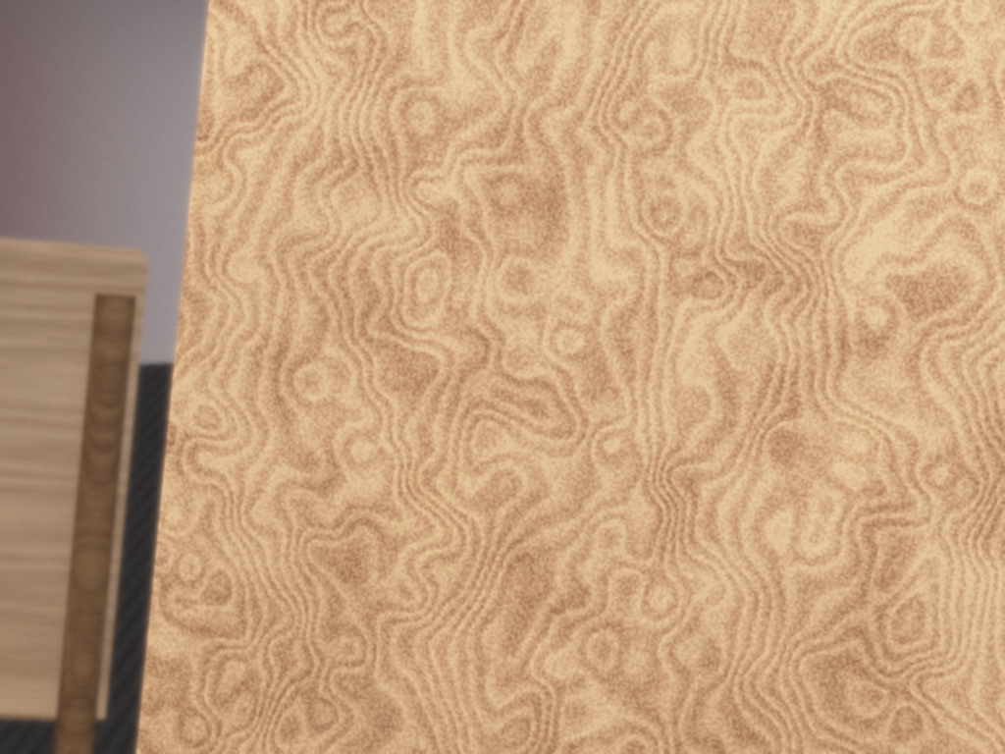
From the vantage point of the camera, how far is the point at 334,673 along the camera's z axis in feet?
2.184

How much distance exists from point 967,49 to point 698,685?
132 mm

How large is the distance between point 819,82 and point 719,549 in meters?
0.091

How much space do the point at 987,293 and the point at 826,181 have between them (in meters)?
0.036

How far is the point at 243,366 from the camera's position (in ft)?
2.170

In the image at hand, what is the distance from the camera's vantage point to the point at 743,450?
637 millimetres

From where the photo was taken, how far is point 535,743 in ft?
2.155

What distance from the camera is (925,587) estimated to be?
63.2 centimetres

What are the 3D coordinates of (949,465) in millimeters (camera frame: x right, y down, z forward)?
(83, 17, 628)

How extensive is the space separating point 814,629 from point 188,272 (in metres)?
0.141

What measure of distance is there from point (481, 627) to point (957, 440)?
101 millimetres

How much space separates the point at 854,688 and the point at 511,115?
127mm

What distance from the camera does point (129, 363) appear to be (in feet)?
7.504

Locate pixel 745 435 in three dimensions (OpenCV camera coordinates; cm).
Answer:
(4.6, 1.1, 63.7)

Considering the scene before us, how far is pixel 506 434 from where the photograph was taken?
64.9 centimetres

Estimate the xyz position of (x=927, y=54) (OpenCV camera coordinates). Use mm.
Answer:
(78, -59, 618)

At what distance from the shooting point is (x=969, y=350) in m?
0.624

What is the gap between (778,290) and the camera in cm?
63.1
